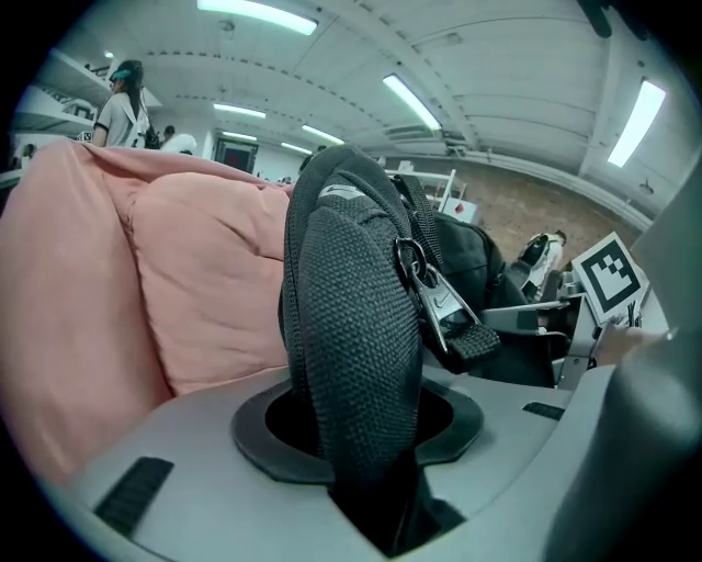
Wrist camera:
Where along the depth axis is the spot at pixel column 444, row 170, counting from the camera? Answer in cm. Answer: 297
i need the depth for the spot at pixel column 493, row 203
Answer in cm. Answer: 237
How far off is the spot at pixel column 493, row 203 from the spot at pixel column 444, row 170? Answer in cm. Answer: 129
Tell which is farther away: the spot at pixel column 449, row 183 or the spot at pixel column 421, row 159. Answer: spot at pixel column 421, row 159
From this vantage point, how far off is the spot at pixel column 455, row 181? Answer in cm. Answer: 254
